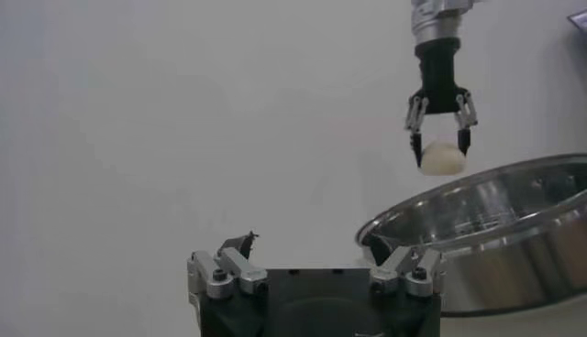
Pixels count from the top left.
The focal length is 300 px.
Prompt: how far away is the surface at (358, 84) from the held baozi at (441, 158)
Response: 361 millimeters

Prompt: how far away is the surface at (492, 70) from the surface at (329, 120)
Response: 516 millimeters

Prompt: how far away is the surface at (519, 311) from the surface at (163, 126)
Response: 648 millimeters

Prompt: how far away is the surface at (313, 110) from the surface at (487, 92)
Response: 507 millimeters

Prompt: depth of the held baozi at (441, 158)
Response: 447 millimeters

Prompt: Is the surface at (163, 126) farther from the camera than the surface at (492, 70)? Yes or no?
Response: no

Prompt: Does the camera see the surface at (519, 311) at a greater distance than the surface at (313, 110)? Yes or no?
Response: no

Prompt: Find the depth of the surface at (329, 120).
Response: 720 millimeters

